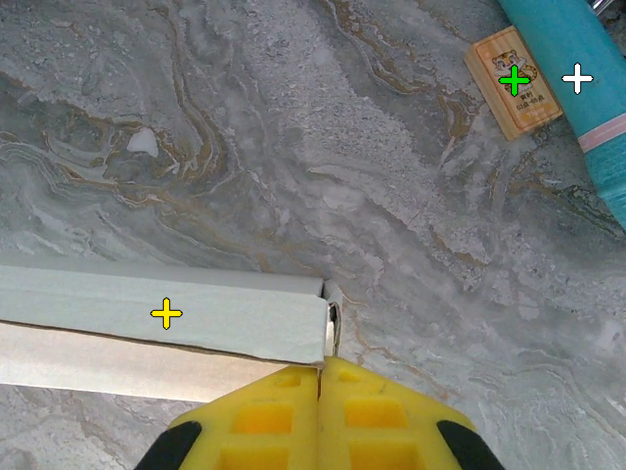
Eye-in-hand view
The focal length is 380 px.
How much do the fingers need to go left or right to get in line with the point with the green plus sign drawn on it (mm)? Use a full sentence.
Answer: The side-to-side move that centers the gripper on the point with the green plus sign drawn on it is 114 millimeters to the right.
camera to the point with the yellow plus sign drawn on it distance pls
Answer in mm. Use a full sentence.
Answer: In this image, the depth of the point with the yellow plus sign drawn on it is roughly 105 millimeters.
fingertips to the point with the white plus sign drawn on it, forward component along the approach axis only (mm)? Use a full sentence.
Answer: Along where the gripper points, the separation between its tips and the point with the white plus sign drawn on it is 148 millimeters.
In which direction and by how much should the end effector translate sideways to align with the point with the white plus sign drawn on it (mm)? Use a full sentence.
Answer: I need to move sideways to line up with the point with the white plus sign drawn on it, and the move is 140 millimeters to the right.
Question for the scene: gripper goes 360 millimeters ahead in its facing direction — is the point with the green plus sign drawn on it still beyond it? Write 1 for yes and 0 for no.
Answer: 0
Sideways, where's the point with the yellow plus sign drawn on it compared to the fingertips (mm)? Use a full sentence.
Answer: Taken left-right from the claw, the point with the yellow plus sign drawn on it is located 42 millimeters to the left.
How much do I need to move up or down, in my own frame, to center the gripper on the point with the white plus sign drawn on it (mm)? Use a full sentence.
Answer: Viewed through the wrist-mounted camera, the point with the white plus sign drawn on it is displaced vertically from the gripper's boresight by 61 millimeters up.
